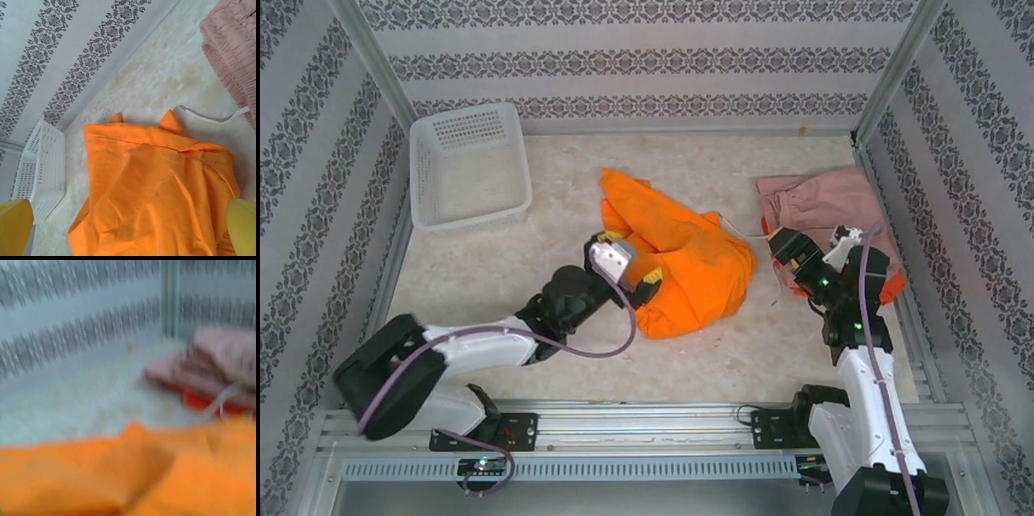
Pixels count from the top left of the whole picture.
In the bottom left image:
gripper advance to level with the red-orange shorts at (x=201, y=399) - 33.8 centimeters.
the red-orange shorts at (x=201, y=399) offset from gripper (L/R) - Right by 12.5 centimeters.
